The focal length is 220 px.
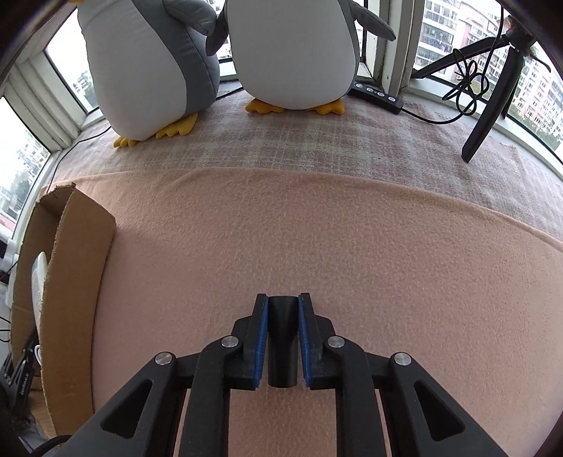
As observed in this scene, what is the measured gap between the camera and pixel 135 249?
0.522ft

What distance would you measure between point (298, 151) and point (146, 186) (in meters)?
0.15

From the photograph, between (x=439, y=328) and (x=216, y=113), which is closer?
(x=439, y=328)

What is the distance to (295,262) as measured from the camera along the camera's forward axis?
0.14 m

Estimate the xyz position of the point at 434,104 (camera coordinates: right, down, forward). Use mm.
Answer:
(202, -186, 190)

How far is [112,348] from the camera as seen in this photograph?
0.13m

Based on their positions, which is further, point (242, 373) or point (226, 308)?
point (226, 308)

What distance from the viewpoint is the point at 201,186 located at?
0.566 ft

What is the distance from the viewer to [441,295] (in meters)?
0.12

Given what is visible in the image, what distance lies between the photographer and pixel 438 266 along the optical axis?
125 mm

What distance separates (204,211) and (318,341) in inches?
5.16

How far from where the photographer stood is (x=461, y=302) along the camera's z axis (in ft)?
0.37

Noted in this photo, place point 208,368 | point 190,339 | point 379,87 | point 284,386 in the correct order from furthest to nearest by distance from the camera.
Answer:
point 379,87 → point 190,339 → point 284,386 → point 208,368

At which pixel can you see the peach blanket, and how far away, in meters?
[317, 228], 0.146 meters

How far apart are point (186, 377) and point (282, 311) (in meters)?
0.06

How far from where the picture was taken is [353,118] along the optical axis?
0.19 meters

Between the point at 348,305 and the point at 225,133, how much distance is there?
19.6cm

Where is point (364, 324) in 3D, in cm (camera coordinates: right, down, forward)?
(5.0, 4.9, 12.0)
